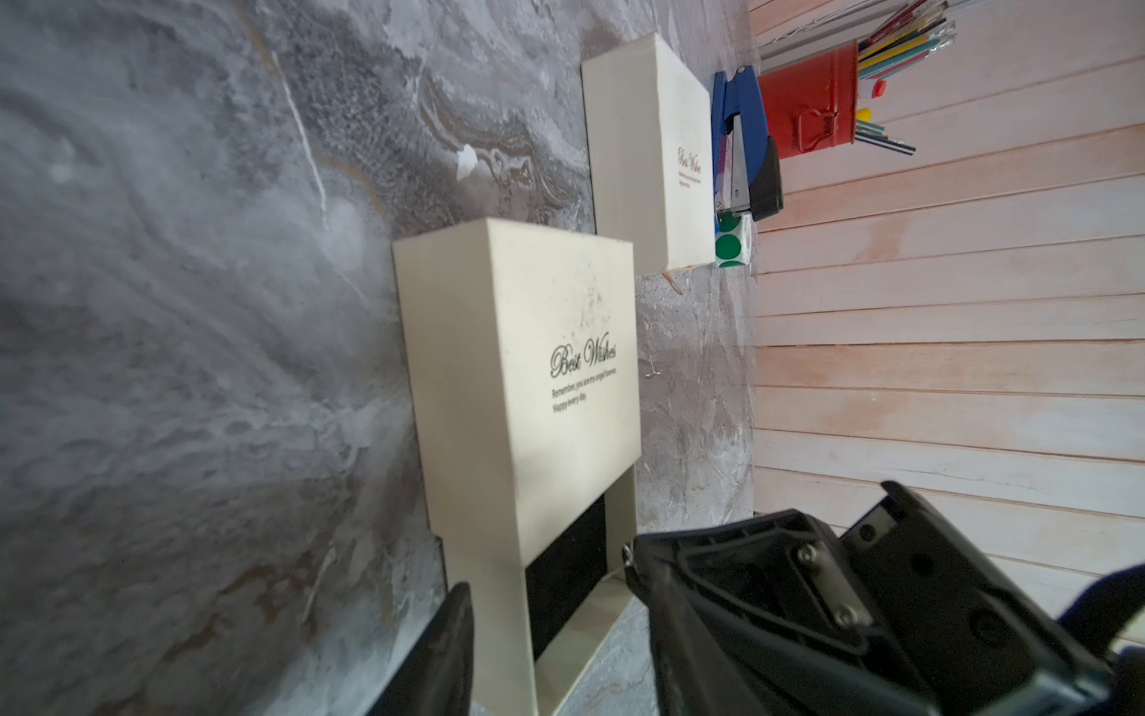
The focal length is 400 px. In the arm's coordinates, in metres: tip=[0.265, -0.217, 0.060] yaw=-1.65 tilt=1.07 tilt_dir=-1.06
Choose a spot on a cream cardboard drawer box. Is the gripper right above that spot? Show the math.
Cream cardboard drawer box: at (519, 296)
Going straight down, the gripper lands at: (514, 577)
Gap right in the picture: about -0.009 m
Gap up in the picture: about 0.065 m
Picture right, in the arm's axes = (cos(yaw), sin(yaw)) = (cos(-1.65), sin(-1.65)) = (-0.079, -0.997)
Picture up, in the arm's axes = (-sin(yaw), cos(yaw)) = (0.997, -0.079)
Move = gap right * picture right + gap up * picture up = -0.009 * (-0.079, -0.997) + 0.065 * (0.997, -0.079) = (0.066, 0.004) m
New position = tip + move = (0.265, -0.217) + (0.066, 0.004) = (0.331, -0.213) m
Distance to move = sqrt(0.066^2 + 0.004^2) = 0.066 m
Lined up (within 0.02 m)? 0.066 >= 0.02, so no
